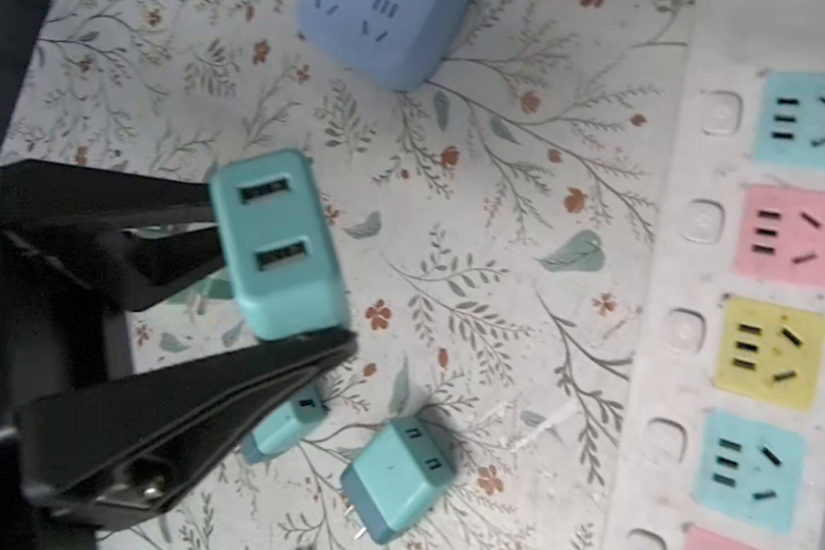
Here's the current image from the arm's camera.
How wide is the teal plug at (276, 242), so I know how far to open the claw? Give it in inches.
1.0 in.
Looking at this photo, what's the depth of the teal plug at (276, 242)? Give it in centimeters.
16.1 cm.
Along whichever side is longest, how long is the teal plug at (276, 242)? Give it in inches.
1.7 in.
